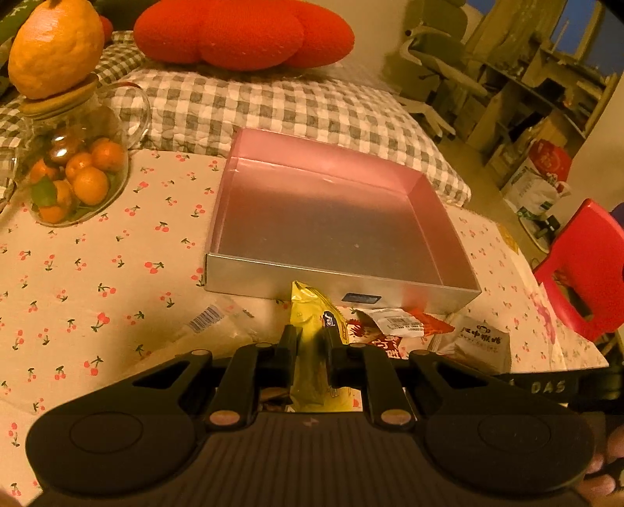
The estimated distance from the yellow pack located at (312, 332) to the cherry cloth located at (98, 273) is 190 millimeters.
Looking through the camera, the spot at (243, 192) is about 301 millimeters away.
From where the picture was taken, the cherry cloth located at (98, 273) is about 199 millimeters away.
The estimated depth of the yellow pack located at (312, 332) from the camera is 146 millimeters.
